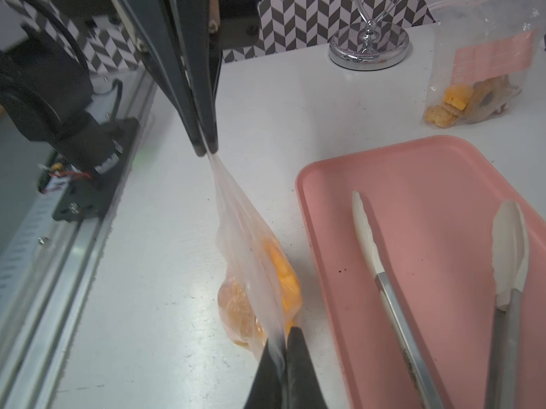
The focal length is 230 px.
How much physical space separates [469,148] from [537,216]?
101mm

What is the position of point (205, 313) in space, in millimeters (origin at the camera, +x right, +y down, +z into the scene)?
(-67, 102, 224)

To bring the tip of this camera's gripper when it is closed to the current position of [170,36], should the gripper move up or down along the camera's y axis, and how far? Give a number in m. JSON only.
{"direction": "up", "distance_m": 0.112}

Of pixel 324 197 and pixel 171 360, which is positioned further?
pixel 324 197

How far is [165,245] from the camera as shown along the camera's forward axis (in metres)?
0.265

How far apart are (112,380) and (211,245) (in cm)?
14.1

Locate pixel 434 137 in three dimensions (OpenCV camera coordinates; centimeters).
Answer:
(22.2, -8.6, 32.7)

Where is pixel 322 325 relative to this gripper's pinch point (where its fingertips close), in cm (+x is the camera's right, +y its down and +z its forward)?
(4.6, 5.5, 12.7)

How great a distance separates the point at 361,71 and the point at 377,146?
7.74 inches

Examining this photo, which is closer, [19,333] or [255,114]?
[19,333]

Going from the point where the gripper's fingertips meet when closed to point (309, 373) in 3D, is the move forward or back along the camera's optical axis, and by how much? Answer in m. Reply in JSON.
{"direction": "back", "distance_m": 0.035}

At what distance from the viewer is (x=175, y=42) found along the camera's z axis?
0.088 m

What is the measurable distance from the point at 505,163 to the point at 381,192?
163mm

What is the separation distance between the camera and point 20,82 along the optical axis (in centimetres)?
22.2

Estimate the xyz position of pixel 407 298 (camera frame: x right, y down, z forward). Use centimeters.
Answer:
(13.6, 8.9, 23.3)

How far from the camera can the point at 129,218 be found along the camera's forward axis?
0.925ft

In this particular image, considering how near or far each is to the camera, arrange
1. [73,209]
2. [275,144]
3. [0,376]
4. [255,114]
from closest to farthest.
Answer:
1. [0,376]
2. [73,209]
3. [275,144]
4. [255,114]

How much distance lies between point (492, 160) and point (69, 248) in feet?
1.728

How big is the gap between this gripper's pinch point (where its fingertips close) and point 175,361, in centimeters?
15.8

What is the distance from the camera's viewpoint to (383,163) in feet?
1.051

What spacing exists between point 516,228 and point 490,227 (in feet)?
0.066

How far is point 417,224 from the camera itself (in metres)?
0.262

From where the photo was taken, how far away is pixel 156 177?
32.7cm

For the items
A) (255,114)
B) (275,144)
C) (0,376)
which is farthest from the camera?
(255,114)

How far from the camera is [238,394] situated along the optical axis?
0.062 metres

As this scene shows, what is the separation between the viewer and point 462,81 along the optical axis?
1.028ft

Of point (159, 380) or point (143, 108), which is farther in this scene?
point (143, 108)
